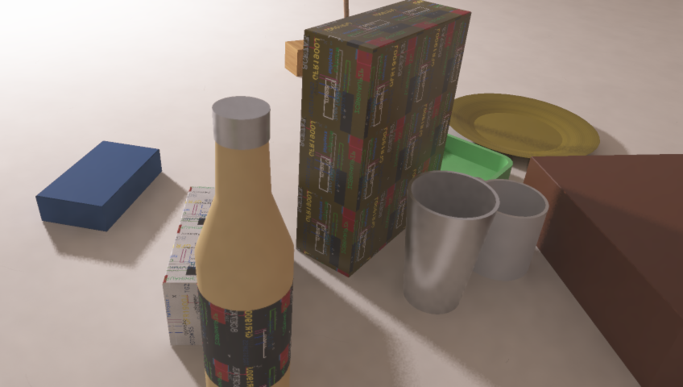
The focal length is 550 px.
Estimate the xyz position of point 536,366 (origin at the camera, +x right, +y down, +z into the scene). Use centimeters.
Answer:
(16.1, 14.3, 45.1)

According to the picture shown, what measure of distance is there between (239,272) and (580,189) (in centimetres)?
38.1

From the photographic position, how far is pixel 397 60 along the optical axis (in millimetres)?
443

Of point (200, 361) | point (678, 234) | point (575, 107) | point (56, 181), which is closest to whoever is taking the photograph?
point (200, 361)

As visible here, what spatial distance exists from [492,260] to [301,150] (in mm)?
213

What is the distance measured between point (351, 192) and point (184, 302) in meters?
0.165

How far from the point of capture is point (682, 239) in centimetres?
48.2

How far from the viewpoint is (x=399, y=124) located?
0.492 m

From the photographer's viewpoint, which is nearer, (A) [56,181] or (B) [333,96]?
(B) [333,96]

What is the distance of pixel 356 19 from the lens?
1.550 ft

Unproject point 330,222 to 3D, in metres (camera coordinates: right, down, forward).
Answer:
(-0.010, 0.027, 0.510)

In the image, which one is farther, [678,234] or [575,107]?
[575,107]

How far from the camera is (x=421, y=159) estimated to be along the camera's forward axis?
0.565 meters

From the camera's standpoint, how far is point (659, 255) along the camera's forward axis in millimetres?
460

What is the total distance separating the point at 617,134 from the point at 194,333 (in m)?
0.724

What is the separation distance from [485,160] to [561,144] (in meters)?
0.156

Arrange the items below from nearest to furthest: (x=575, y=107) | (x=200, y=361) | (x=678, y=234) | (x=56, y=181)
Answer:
(x=200, y=361)
(x=678, y=234)
(x=56, y=181)
(x=575, y=107)

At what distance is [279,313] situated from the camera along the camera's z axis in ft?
1.109

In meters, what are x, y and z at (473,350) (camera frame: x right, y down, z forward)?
(0.111, 0.132, 0.461)

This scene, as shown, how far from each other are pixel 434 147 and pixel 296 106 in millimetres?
337

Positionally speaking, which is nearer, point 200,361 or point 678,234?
point 200,361

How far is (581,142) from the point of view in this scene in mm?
795

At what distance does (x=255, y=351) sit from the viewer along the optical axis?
0.343m
